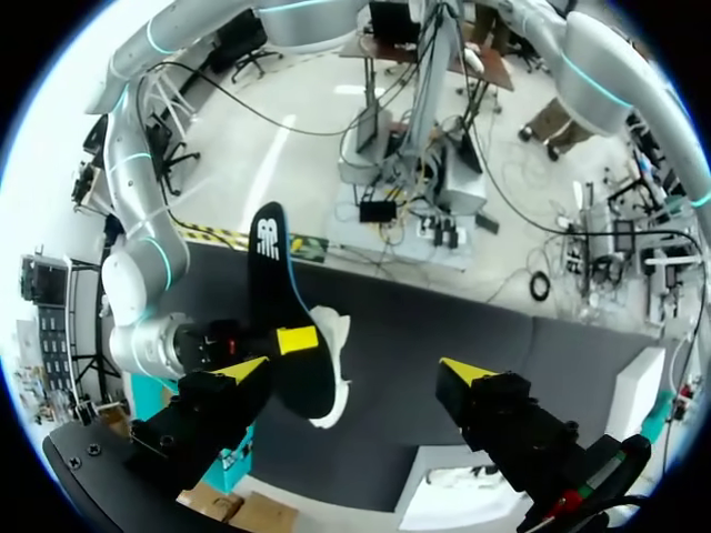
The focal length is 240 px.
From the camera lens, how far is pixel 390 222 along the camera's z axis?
1.213m

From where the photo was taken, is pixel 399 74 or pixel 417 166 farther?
pixel 399 74

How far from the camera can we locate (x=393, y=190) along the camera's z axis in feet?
4.004

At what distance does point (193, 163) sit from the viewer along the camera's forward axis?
1576 mm

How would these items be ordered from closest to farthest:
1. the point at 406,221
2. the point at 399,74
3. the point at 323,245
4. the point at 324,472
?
the point at 324,472 < the point at 406,221 < the point at 323,245 < the point at 399,74

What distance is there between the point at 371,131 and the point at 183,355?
1.055 metres

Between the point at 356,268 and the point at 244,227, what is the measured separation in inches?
31.61

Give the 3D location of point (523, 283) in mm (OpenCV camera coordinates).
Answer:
(1054, 69, 1207)

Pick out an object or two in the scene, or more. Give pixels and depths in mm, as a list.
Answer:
- insole (272, 293): 247 mm

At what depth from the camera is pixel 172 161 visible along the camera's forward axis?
1.429m

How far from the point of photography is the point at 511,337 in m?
0.489

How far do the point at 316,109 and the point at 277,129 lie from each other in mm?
349

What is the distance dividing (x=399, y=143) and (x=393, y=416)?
3.829 feet

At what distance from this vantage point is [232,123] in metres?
1.600

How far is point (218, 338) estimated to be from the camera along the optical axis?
0.680 ft

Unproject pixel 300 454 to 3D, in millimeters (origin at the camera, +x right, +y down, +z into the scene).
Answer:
(-153, 499, 488)

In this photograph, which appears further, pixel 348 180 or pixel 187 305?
pixel 348 180

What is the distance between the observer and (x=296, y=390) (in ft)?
0.761
